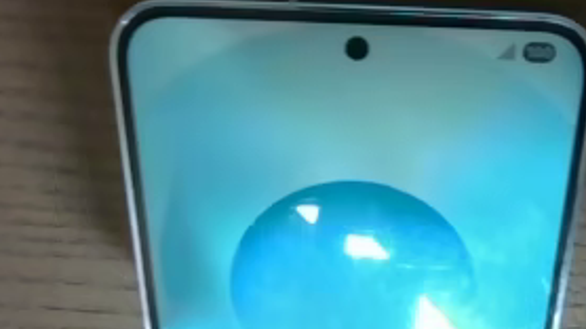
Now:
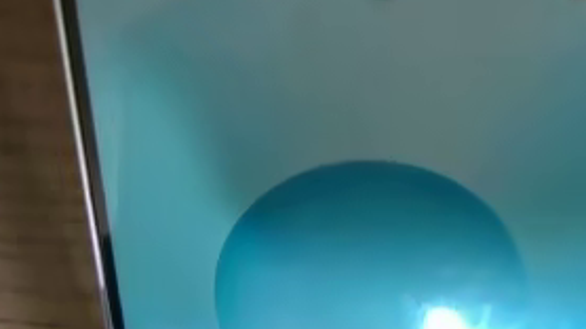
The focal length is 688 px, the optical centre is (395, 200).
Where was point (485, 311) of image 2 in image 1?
[444, 297]
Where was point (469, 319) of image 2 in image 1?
[431, 303]
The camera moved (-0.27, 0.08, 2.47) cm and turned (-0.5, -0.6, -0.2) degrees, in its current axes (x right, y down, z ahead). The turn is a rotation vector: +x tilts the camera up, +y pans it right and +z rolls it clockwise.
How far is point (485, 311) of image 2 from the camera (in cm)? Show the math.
Same point in image 1: (444, 297)
Lens distortion: small
Without the rotation = (444, 297) rotated by (0.5, 0.6, 0.2) degrees = (451, 291)
Disparity in x = 451 − 485 = -34 px
Pixels from centre = 451 − 395 = 56 px
Depth = (focal length × move right − pixels from centre × move ahead) / disparity = (688 × (-0.27) − 56 × 2.47) / (-34) = (-185.76 − 138.32) / (-34) = -324.08 / (-34) = 9.5 cm
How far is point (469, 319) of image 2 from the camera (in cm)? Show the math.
Same point in image 1: (431, 303)
Lens distortion: small
Without the rotation = (431, 303) rotated by (0.5, 0.6, 0.2) degrees = (438, 297)
Disparity in x = 438 − 469 = -31 px
Pixels from centre = 438 − 395 = 43 px
Depth = (focal length × move right − pixels from centre × move ahead) / disparity = (688 × (-0.27) − 43 × 2.47) / (-31) = (-185.76 − 106.21) / (-31) = -291.97 / (-31) = 9.4 cm
